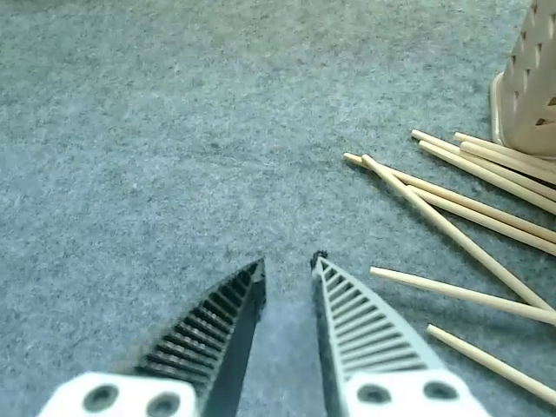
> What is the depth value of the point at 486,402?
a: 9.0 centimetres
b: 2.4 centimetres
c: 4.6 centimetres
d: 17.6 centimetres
d
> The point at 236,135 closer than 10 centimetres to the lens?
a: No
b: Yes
a
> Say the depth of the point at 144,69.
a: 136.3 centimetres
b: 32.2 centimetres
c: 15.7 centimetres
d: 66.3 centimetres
b
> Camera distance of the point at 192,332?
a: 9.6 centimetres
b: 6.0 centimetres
a
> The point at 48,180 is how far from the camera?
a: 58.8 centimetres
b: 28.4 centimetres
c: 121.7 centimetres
b
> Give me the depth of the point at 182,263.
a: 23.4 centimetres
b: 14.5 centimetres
a
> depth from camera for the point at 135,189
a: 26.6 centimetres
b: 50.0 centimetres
a
